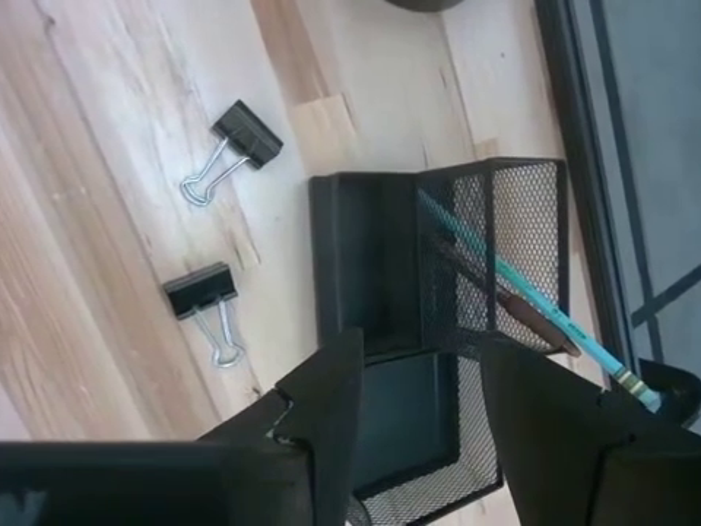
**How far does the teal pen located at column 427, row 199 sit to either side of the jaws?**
right 1.8 cm

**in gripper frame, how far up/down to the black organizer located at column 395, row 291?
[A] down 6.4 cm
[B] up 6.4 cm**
A

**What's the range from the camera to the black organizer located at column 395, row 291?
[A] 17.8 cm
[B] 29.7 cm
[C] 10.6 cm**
B

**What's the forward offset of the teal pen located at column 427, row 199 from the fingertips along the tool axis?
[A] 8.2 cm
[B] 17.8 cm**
B

